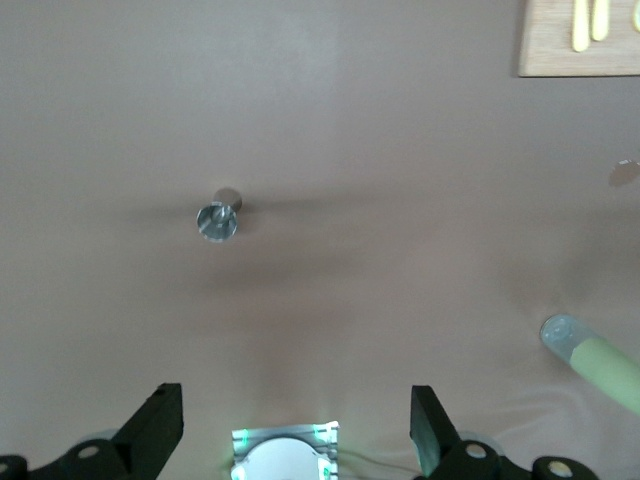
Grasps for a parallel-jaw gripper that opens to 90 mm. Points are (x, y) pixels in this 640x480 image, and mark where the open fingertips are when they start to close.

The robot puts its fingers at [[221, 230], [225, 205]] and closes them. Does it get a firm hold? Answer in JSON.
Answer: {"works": false, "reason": "too_narrow"}

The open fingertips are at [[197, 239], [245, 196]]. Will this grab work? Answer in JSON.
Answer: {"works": true}

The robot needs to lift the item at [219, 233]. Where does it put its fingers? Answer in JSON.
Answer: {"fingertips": [[193, 205], [244, 228]]}

